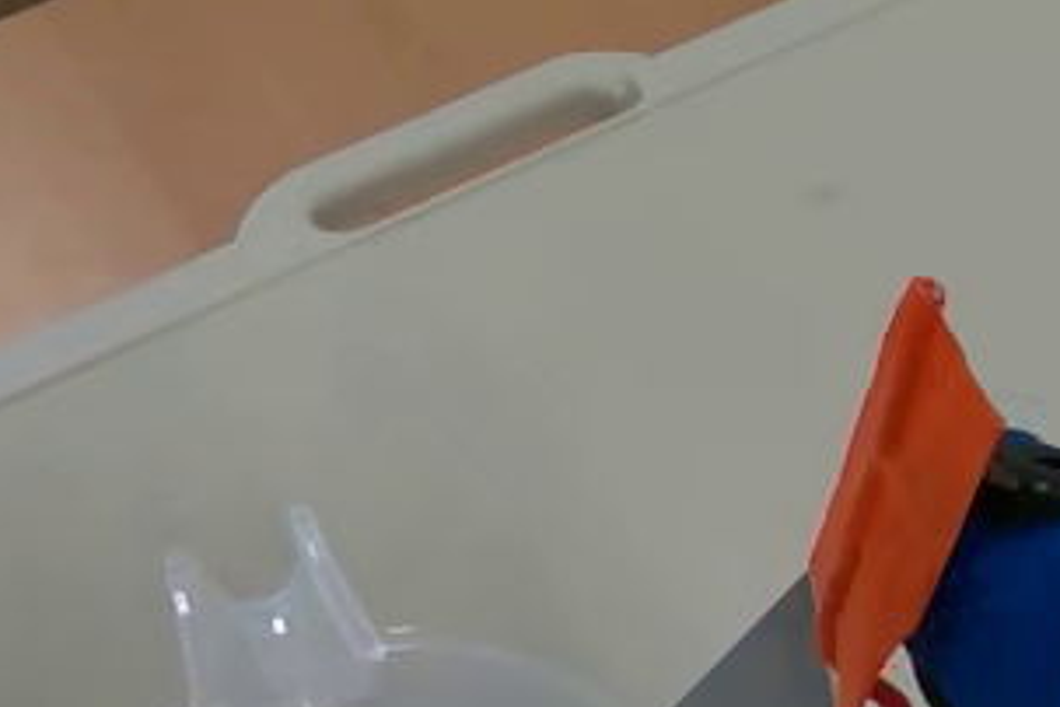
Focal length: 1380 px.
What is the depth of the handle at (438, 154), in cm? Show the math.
Physical size ≈ 13.2 cm
Endpoints: (239, 239), (645, 66)
Size in pixels = √((645 - 239)² + (239 - 66)²) = 441 px
Distance from the camera = focal length · physical size / size in pixels = 1380 · 13.2 / 441 = 41.3 cm
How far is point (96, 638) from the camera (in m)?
0.311
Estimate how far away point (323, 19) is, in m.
0.785
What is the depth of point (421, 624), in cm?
30.8
